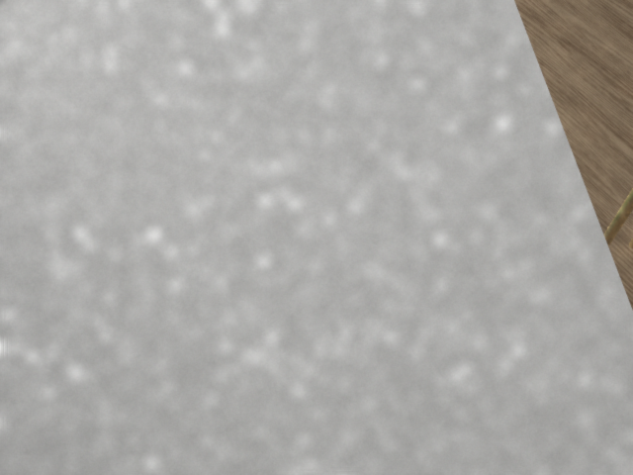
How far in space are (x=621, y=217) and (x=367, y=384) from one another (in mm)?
491

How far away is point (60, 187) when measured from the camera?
139 millimetres

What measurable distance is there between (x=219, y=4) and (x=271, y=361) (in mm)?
95

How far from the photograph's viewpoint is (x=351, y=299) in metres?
0.125

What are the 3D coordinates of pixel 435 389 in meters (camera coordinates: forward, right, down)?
(0.116, 0.020, 0.026)

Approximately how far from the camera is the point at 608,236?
1.868ft

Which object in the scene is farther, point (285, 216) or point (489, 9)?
point (489, 9)

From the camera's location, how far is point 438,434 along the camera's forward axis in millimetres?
111

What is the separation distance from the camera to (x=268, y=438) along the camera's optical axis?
111mm

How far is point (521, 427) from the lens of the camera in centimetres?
11.2

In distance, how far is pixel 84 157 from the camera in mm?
144

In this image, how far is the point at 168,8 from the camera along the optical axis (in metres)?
0.169

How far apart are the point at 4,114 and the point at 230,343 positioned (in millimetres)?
76

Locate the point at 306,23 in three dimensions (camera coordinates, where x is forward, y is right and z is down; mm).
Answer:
(165, -2, -52)

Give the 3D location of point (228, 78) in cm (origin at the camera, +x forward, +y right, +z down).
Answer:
(15.6, -2.0, -3.6)

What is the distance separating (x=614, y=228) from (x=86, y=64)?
0.499m

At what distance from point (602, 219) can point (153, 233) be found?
678 millimetres

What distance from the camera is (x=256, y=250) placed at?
0.131m

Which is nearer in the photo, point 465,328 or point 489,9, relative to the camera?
point 465,328

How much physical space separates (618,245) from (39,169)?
0.673 metres
